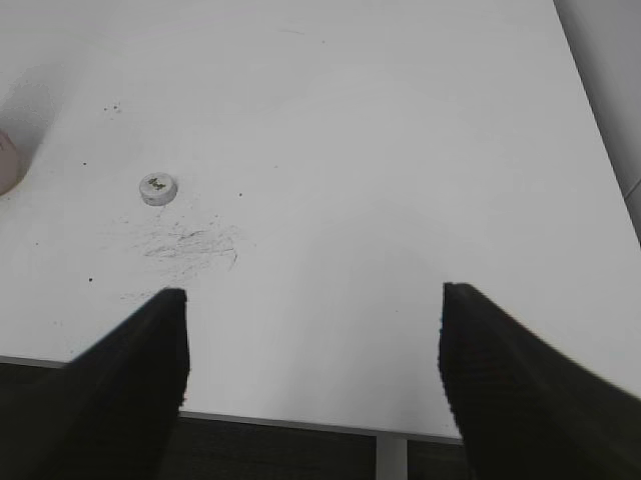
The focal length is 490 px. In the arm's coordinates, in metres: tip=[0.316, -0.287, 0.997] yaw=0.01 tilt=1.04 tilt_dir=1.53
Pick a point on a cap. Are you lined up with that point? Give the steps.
Cap: at (157, 188)
Spot straight below the gripper: (284, 475)
Offset right in the image: about -0.115 m
Offset up in the image: about 0.221 m
Image right, in the arm's axes = (cos(yaw), sin(yaw)) = (cos(0.01), sin(0.01)) = (1.000, 0.010)
Image up, in the arm's axes = (-sin(yaw), cos(yaw)) = (-0.010, 1.000)
Move = offset right * image right + offset up * image up = -0.115 * (1.000, 0.010) + 0.221 * (-0.010, 1.000) = (-0.117, 0.220) m
New position = tip + move = (0.316, -0.287) + (-0.117, 0.220) = (0.199, -0.067) m
Length of the move = sqrt((-0.117)^2 + 0.220^2) = 0.249 m
Lined up (within 0.02 m)? 0.249 >= 0.02, so no
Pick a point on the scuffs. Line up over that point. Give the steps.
Scuffs: at (185, 243)
Spot straight below the gripper: (284, 475)
Offset right in the image: about -0.085 m
Offset up in the image: about 0.172 m
Image right, in the arm's axes = (cos(yaw), sin(yaw)) = (cos(0.01), sin(0.01)) = (1.000, 0.010)
Image up, in the arm's axes = (-sin(yaw), cos(yaw)) = (-0.010, 1.000)
Move = offset right * image right + offset up * image up = -0.085 * (1.000, 0.010) + 0.172 * (-0.010, 1.000) = (-0.087, 0.171) m
New position = tip + move = (0.316, -0.287) + (-0.087, 0.171) = (0.229, -0.116) m
Length of the move = sqrt((-0.087)^2 + 0.171^2) = 0.192 m
Lined up before the move (within 0.02 m)? 0.192 >= 0.02, so no
